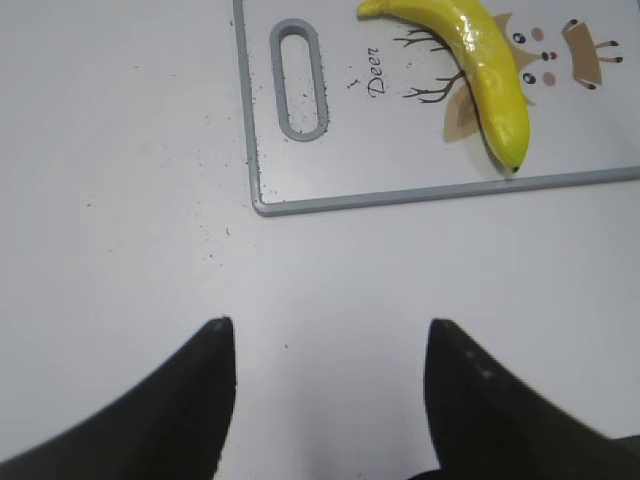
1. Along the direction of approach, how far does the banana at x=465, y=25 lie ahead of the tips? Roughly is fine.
31 centimeters
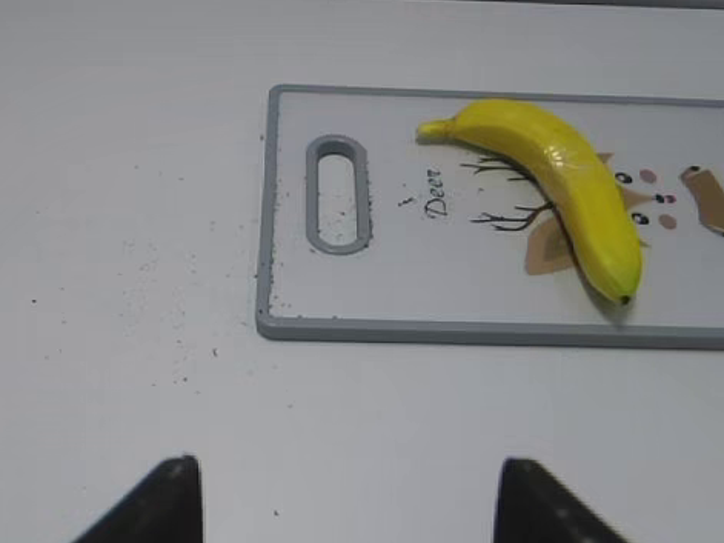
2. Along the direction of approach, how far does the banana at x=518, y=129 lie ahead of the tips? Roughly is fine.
39 centimeters
